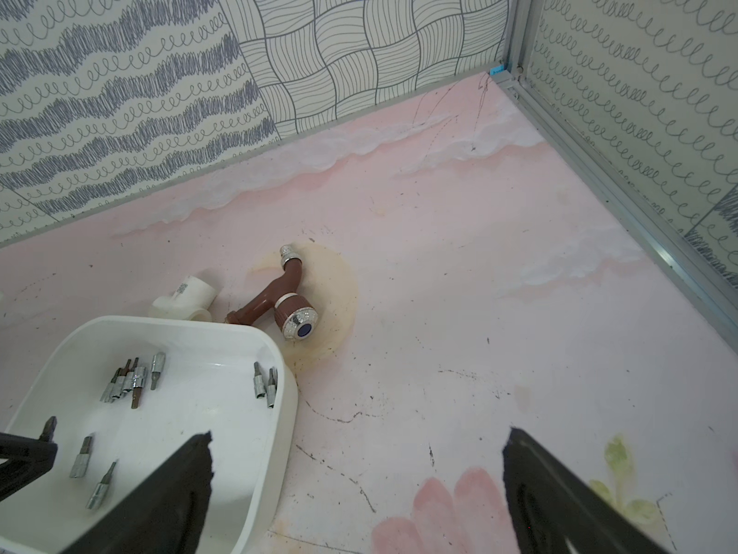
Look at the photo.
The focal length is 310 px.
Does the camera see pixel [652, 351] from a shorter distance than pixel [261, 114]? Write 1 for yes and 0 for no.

1

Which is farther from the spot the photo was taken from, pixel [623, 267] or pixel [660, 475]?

Pixel [623, 267].

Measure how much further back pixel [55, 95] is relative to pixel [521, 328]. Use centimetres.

8.5 centimetres.

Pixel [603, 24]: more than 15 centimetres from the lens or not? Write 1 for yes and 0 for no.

1

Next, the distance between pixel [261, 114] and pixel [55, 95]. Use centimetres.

25.7 centimetres.

